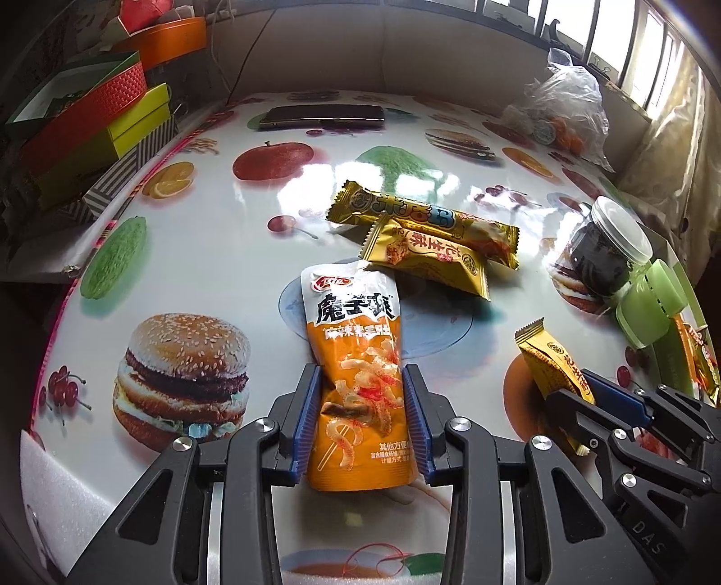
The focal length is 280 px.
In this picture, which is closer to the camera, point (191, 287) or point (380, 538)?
point (380, 538)

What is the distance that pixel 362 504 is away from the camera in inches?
3.92

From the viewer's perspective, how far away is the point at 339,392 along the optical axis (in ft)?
0.35

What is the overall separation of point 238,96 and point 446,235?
52.0 centimetres

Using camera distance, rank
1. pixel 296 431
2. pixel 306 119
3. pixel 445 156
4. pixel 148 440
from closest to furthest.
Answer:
1. pixel 296 431
2. pixel 148 440
3. pixel 445 156
4. pixel 306 119

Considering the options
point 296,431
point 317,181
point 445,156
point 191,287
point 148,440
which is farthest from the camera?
point 445,156

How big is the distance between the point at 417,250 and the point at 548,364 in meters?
0.10

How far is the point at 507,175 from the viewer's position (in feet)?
0.84

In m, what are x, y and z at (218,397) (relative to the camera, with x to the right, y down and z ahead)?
(-0.070, 0.048, 0.121)

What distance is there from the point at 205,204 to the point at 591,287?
0.34m

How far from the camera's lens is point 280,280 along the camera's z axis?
161 millimetres

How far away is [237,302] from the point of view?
0.15m

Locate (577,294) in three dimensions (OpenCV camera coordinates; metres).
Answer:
(0.174, -0.007, 0.170)

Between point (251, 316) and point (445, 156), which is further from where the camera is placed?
point (445, 156)

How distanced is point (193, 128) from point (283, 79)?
21.0 centimetres

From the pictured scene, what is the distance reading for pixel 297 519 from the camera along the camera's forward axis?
9.4 centimetres

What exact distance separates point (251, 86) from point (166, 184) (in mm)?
346

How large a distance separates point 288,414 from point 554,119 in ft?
1.90

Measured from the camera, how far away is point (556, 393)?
0.11 m

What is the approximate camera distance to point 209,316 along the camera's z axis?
0.14 m

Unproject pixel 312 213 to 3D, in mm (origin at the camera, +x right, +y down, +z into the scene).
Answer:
(-34, -66, 195)

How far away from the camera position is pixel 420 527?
0.09 metres

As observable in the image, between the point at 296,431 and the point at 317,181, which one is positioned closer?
the point at 296,431
